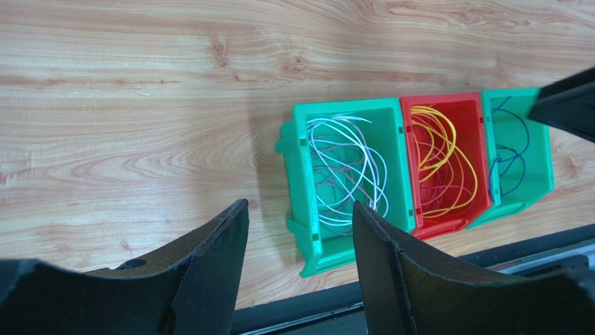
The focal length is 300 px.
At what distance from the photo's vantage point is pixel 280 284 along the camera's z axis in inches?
13.90

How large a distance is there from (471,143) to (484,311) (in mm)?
374

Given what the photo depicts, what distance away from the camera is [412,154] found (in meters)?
0.322

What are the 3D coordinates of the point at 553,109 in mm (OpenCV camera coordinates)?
(186, -45, 220)

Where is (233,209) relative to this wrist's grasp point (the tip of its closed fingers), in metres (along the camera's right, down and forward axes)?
(-0.028, -0.002, -0.021)

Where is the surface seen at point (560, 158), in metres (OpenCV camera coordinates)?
(0.468, -0.022, 0.540)

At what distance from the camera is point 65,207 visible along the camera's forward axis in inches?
10.94

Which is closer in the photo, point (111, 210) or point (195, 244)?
point (195, 244)

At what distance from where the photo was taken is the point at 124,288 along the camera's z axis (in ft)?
0.148

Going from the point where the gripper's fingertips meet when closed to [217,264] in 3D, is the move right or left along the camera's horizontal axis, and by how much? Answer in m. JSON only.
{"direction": "left", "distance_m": 0.025}

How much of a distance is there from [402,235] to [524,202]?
1.467 ft

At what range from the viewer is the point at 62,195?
0.277 metres

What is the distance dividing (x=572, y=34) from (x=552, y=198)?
30.7 cm

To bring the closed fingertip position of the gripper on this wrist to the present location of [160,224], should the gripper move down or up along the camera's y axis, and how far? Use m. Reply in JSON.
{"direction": "down", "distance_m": 0.036}

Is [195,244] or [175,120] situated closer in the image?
[195,244]

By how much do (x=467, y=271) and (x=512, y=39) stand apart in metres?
0.582

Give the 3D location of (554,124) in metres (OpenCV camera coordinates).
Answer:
(0.191, -0.035, 0.226)

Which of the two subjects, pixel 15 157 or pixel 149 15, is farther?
pixel 149 15

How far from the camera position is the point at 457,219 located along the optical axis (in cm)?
39.0

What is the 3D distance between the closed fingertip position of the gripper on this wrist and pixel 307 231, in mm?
144

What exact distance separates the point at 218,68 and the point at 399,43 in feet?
0.815

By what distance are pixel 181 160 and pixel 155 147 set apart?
1.08 inches

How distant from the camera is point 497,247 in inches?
19.31

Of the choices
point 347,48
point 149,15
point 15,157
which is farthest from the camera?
point 347,48

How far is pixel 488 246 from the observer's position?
0.474 metres

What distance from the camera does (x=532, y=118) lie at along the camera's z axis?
0.232 m

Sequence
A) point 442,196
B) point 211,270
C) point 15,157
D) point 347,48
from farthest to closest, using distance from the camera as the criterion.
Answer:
point 442,196 → point 347,48 → point 15,157 → point 211,270
